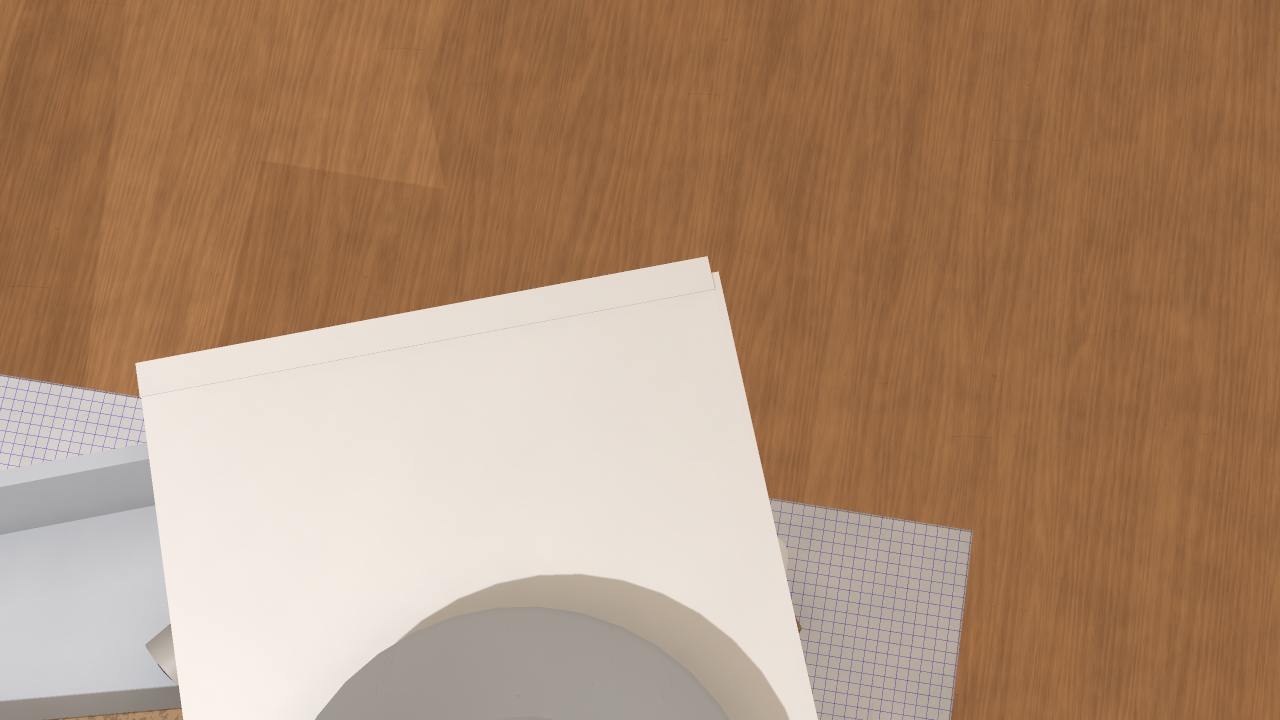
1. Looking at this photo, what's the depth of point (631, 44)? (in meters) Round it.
2.3 meters
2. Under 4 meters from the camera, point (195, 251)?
yes
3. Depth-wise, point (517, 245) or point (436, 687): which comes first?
point (436, 687)
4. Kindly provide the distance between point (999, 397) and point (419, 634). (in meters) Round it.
1.4 meters
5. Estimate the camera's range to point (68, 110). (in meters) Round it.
2.3 meters
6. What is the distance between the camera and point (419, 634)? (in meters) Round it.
0.8 meters
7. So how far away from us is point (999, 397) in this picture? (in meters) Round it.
2.2 meters
